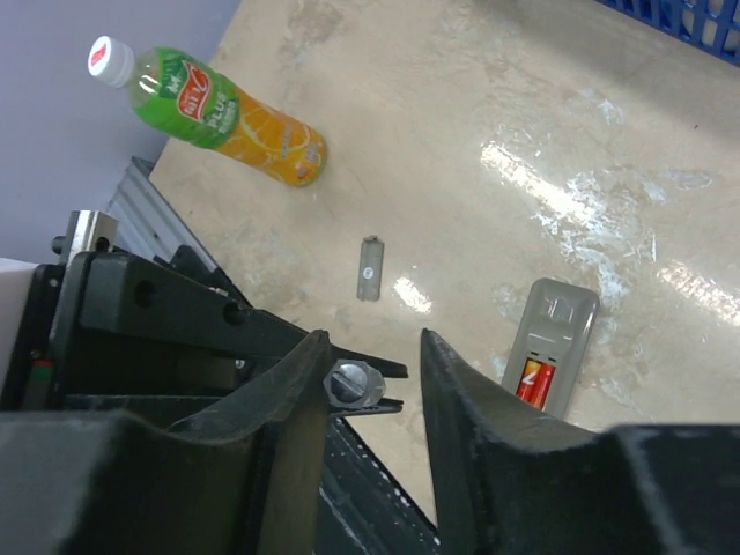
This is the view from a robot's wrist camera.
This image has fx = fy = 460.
The spot at pixel (600,443) is at a depth of 0.04 metres.
From where the picture was taken, the spot at pixel (417,258) is about 0.41 metres away.
The spot at pixel (651,387) lies at roughly 0.31 metres from the camera.
From the spot at pixel (614,416) to the spot at pixel (448,87) it is 0.31 metres.
The actual distance between the spot at pixel (417,258) and the spot at pixel (674,280) is close to 0.20 metres.
The distance from the spot at pixel (600,443) to the spot at pixel (102,79) is 0.38 metres.
